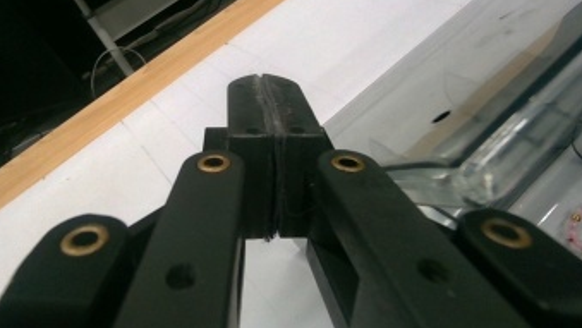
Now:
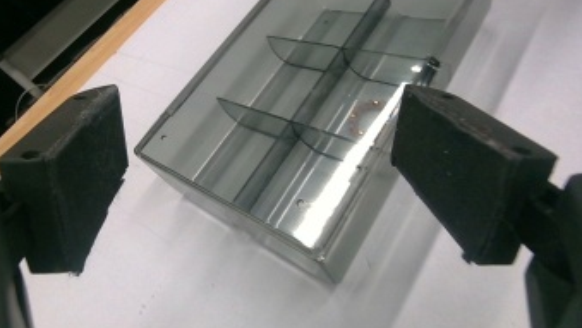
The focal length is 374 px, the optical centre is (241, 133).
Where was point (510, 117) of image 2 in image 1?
out of view
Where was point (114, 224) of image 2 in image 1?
hidden
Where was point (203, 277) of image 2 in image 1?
out of view
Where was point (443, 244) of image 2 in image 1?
out of view
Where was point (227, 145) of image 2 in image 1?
hidden
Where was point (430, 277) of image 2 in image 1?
out of view
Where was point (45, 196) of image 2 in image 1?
on the gripper
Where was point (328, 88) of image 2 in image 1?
[537, 167]
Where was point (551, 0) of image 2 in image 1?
out of view
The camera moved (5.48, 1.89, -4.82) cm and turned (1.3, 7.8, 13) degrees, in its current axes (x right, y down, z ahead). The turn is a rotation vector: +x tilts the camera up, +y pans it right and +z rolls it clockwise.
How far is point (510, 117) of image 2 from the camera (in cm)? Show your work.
Match in image 1: out of view, so can't triangulate
Depth by eye: about 18.4 cm
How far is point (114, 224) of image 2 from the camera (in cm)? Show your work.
Match in image 1: hidden, so can't triangulate
Depth by eye: about 24.8 cm
